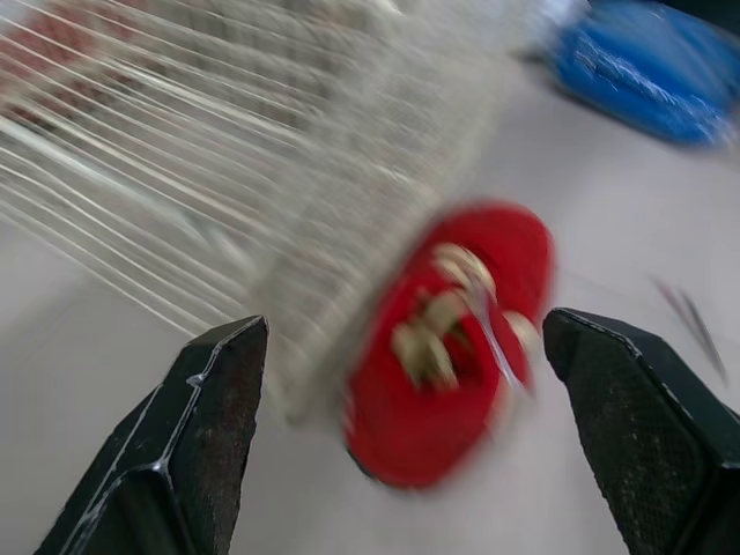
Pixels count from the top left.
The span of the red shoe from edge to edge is 0.063 m.
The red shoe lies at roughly 0.170 m from the camera.
